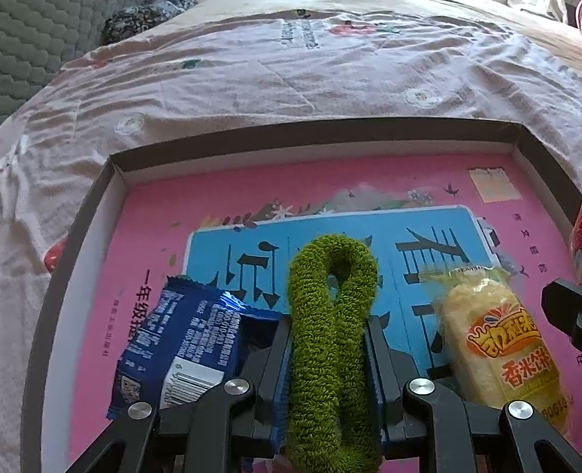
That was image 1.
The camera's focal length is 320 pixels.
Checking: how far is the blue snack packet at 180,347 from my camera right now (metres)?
0.116 m
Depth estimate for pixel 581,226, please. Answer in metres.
0.082 m
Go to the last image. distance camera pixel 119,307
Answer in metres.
0.158 m
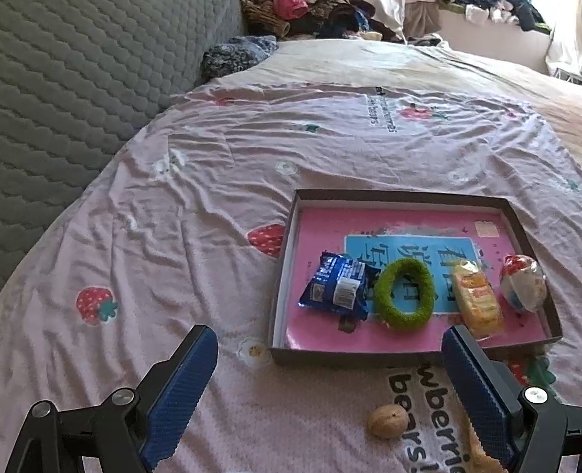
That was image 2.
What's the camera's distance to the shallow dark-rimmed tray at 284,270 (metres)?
0.357 m
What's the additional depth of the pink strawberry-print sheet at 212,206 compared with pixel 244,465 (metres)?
0.241 m
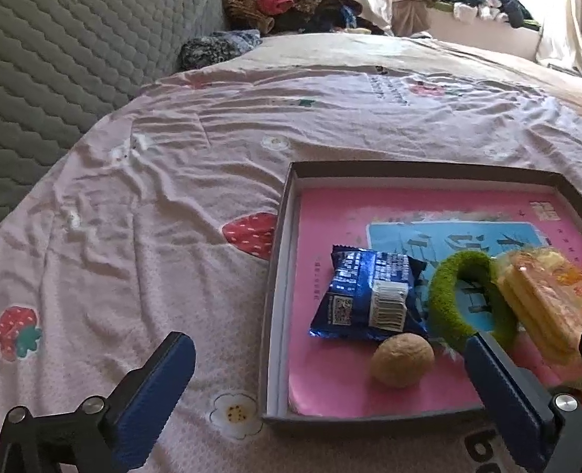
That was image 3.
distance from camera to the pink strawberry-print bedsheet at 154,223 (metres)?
0.294 m
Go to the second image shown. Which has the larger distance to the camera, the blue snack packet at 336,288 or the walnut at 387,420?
the blue snack packet
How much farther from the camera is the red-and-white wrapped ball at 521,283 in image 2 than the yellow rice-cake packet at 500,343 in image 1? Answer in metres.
0.172 m
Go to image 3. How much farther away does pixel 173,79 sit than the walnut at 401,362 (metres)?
0.474 m
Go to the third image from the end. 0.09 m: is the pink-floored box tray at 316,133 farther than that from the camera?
yes
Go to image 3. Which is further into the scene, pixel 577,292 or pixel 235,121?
pixel 235,121
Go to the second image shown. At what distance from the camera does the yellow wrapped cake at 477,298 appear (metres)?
0.284 m
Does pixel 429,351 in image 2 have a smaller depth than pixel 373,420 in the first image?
no
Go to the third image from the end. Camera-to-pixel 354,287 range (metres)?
0.117 m
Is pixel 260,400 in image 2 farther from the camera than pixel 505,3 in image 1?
no
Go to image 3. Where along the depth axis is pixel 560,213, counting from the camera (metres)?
0.252 m
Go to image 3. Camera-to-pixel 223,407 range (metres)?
0.169 m
